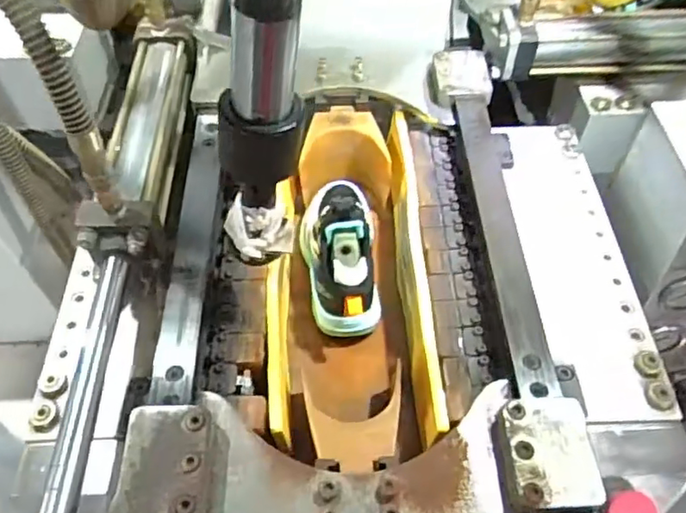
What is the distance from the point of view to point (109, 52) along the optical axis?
76.3 cm

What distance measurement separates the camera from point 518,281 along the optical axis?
0.534 meters

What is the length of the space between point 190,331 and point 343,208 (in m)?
0.197

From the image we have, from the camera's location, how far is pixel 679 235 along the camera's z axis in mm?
566

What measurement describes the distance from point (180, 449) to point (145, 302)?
180 millimetres

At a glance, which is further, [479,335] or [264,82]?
[479,335]

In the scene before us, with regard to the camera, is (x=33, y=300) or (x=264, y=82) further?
(x=33, y=300)

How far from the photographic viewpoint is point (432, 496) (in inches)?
17.38

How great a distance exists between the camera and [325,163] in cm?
73.5

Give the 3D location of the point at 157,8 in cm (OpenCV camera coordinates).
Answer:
(-21.3, -28.5, 68.7)

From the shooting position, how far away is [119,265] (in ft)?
1.729

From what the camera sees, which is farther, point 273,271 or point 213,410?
point 273,271

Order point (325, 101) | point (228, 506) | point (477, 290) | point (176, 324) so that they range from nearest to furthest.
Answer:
point (228, 506) → point (176, 324) → point (477, 290) → point (325, 101)

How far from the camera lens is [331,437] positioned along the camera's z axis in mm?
515

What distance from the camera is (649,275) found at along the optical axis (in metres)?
0.621

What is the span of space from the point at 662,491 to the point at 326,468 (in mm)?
262

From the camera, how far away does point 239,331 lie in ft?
1.810

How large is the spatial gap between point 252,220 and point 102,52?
435 mm

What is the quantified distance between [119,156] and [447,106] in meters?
0.367

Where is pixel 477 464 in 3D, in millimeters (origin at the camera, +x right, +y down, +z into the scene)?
(103, 158, 456)

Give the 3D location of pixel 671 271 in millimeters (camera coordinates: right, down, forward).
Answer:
(326, 15, 594)

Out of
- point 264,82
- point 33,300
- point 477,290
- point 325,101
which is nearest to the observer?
point 264,82

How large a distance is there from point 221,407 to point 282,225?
0.508 feet
